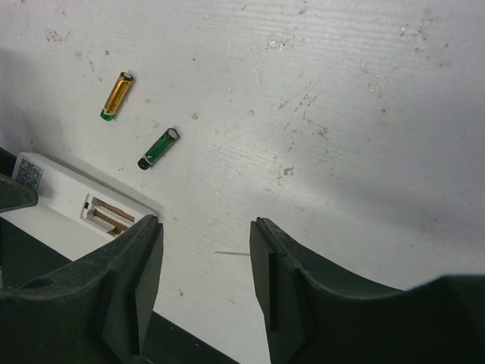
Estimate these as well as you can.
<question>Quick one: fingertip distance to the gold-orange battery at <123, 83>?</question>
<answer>15.4 cm</answer>
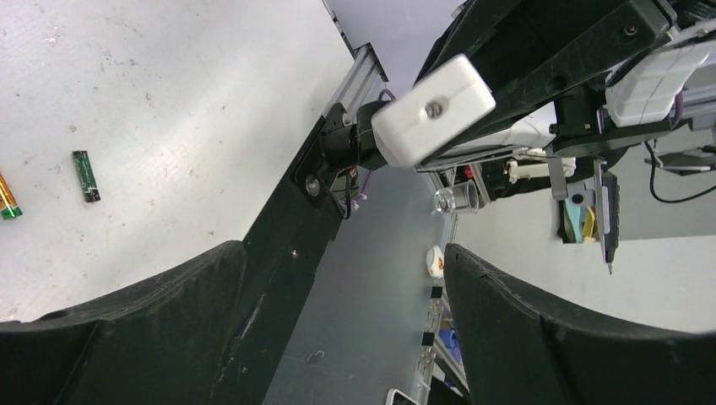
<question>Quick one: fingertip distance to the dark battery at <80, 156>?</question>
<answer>27.2 cm</answer>
